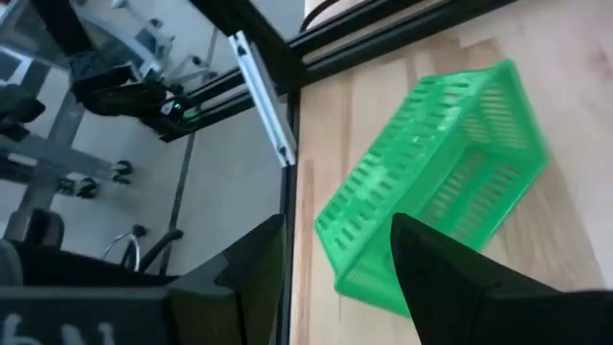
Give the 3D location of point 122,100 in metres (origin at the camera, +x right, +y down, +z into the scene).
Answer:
(-0.258, -0.102, 0.424)

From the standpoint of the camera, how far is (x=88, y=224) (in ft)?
7.449

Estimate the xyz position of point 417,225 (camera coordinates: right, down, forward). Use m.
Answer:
(0.033, 0.016, 0.092)

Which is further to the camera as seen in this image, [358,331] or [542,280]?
[358,331]

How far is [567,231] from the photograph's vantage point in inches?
7.86

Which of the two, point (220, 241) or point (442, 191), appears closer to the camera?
point (442, 191)

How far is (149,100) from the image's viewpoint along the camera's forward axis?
1.460 ft

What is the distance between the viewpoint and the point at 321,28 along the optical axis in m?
0.390

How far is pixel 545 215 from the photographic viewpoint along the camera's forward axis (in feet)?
0.688

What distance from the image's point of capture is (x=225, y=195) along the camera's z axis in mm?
1556

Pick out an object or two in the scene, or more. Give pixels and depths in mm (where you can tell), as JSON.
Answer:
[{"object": "black frame rail", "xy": [287, 57], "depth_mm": 360}, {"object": "green basket", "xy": [431, 172]}]

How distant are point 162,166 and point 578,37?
83.98 inches

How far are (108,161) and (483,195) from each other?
286.7cm

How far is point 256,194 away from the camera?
4.714ft

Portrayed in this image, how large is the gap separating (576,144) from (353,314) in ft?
0.685

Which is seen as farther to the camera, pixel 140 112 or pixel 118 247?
pixel 118 247

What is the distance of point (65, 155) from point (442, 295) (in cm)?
262.2

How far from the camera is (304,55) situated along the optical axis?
0.407m
